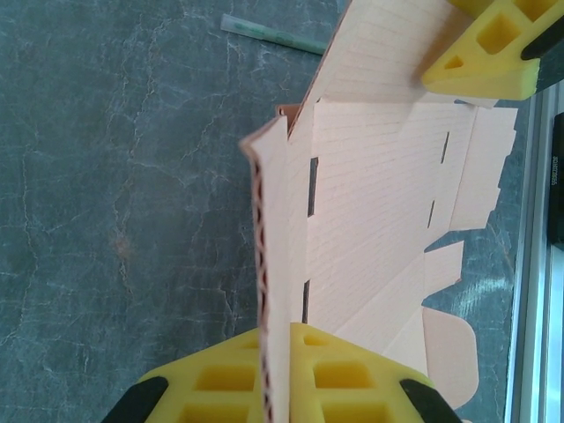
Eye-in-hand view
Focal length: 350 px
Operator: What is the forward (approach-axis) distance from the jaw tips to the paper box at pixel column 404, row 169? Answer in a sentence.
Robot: Moving straight along its axis, the tool tip reaches the level of the paper box at pixel column 404, row 169 after 3.9 in.
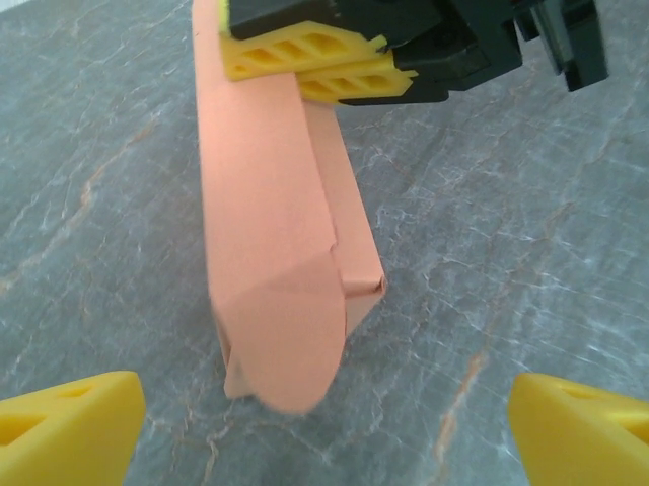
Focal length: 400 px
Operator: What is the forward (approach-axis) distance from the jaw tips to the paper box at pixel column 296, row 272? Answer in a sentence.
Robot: Moving straight along its axis, the tool tip reaches the level of the paper box at pixel column 296, row 272 after 0.5 in.
